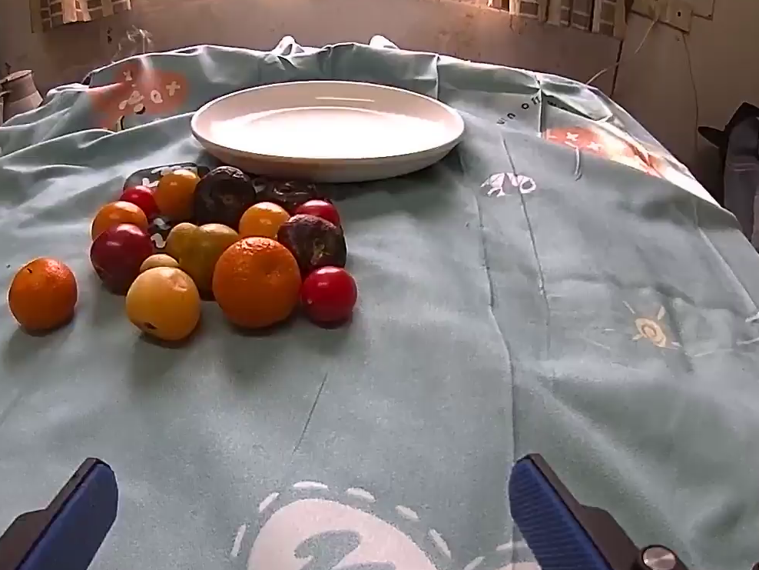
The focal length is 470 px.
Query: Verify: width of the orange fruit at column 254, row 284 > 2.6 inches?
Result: No
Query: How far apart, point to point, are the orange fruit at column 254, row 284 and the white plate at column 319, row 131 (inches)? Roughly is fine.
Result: 11
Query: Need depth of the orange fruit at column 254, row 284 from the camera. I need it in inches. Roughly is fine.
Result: 9
